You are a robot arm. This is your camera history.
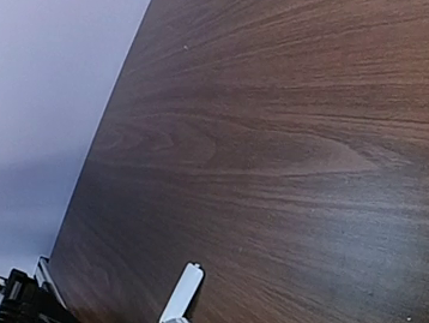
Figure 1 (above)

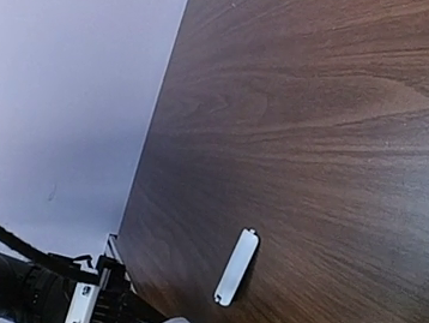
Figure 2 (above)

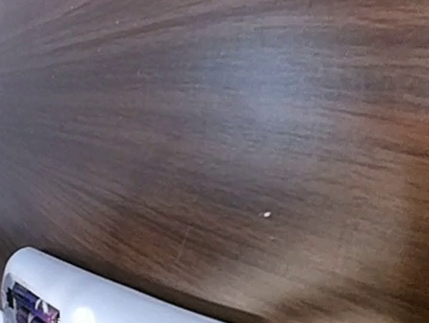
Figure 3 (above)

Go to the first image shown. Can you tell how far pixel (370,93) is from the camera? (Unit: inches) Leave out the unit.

10.0

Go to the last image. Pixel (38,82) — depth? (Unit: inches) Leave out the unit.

7.6

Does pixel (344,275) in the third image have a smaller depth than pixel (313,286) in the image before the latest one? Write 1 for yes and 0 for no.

1

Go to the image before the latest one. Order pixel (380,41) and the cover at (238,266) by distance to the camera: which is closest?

pixel (380,41)

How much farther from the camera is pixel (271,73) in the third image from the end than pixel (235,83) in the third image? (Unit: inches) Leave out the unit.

9.7

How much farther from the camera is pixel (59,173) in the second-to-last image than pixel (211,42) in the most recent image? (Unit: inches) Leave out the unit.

25.4

